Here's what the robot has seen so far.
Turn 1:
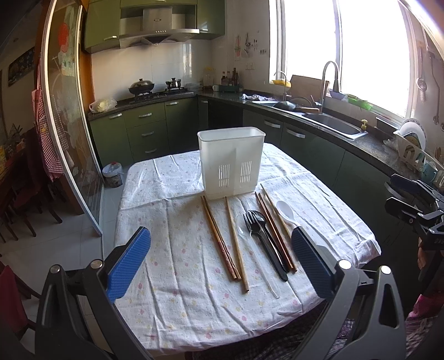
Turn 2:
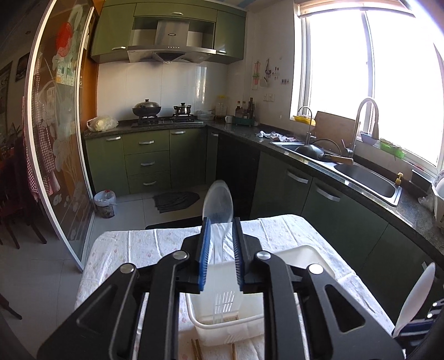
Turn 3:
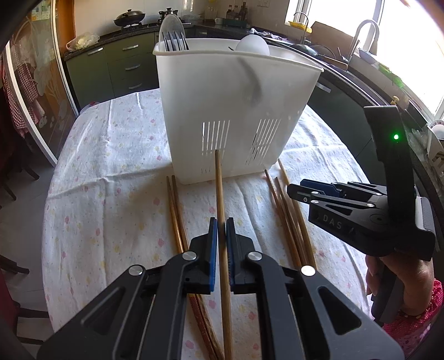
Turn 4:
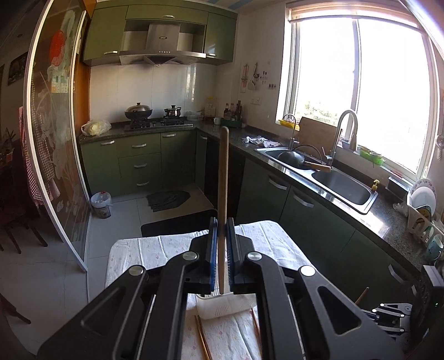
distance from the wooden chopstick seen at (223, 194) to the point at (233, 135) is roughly 149.5 centimeters
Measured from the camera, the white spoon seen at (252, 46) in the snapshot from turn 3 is 12.1 centimeters away.
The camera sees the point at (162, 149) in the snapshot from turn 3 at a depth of 24.0 centimeters.
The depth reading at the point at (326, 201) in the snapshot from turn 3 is 13.2 centimeters.
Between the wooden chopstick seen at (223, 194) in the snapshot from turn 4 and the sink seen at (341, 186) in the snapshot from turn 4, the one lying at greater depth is the sink.
